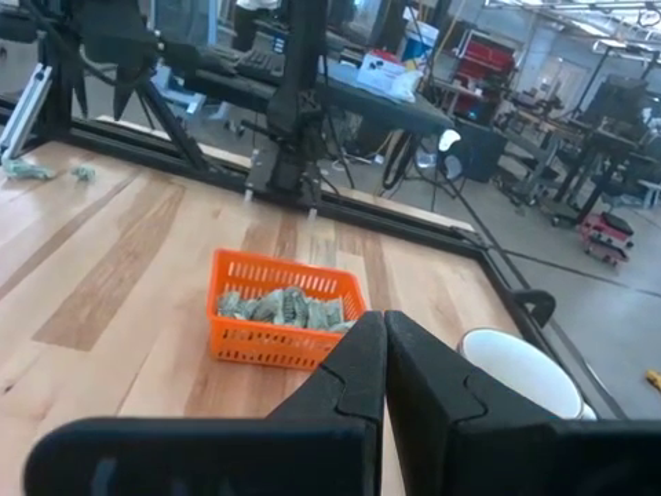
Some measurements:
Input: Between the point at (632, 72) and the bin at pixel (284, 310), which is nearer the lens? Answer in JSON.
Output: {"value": "bin at pixel (284, 310)"}
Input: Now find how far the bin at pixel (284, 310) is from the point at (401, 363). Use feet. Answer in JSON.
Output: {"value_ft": 1.2}
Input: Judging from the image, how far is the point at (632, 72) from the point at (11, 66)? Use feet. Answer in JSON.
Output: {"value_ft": 16.9}
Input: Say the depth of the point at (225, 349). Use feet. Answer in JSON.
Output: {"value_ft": 1.3}
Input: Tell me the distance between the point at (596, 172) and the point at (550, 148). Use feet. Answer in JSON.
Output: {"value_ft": 1.6}
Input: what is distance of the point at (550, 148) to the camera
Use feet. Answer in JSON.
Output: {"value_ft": 13.8}
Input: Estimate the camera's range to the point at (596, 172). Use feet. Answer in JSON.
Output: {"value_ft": 13.5}
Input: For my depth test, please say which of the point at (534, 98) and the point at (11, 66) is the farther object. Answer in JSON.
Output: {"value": "point at (534, 98)"}
